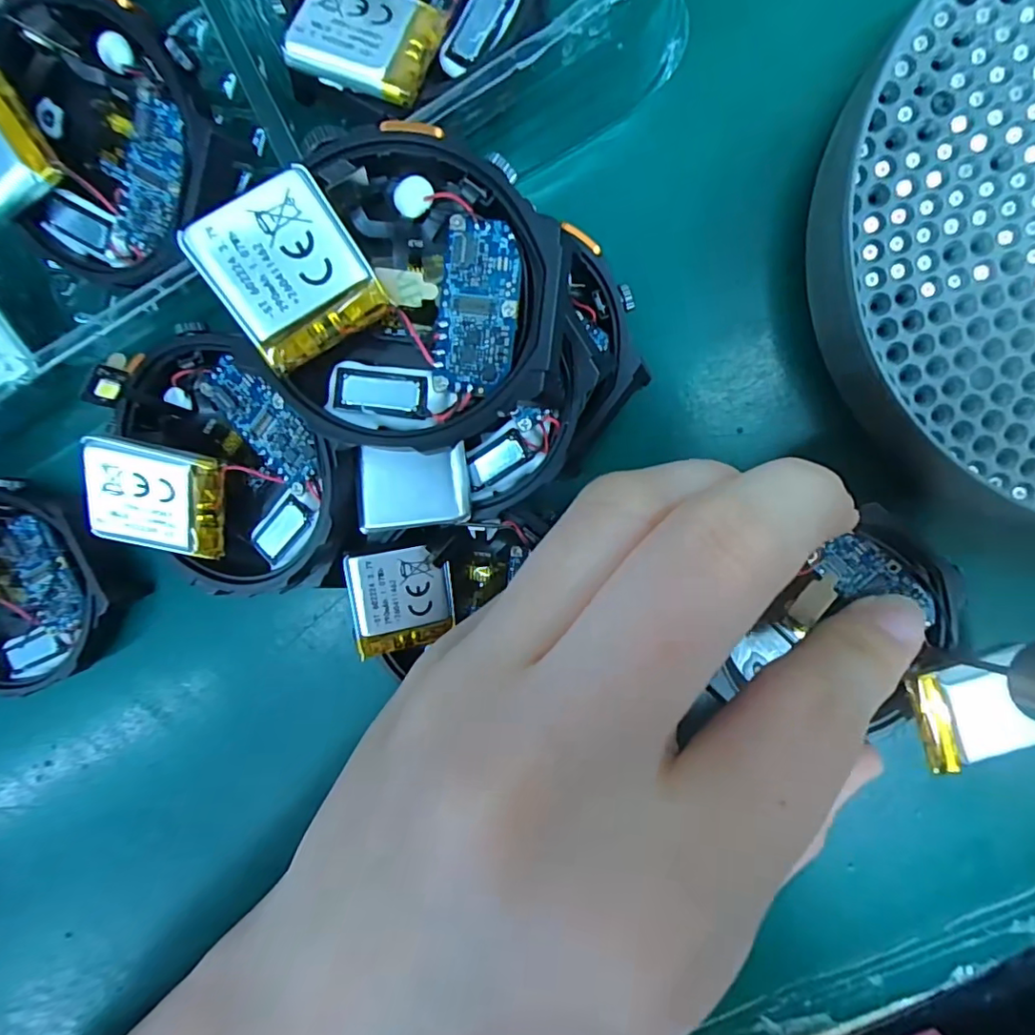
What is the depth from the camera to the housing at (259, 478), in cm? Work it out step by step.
Edge pixels: (171, 343), (295, 587)
Actual size across the line of sight ≈ 5.2 cm
Size in the image = √((295 - 171)² + (587 - 343)²) = 274 px
Focal length ≈ 550 px
Depth = focal length × actual size / size in the image = 550 × 5.2 / 274 = 10.4 cm
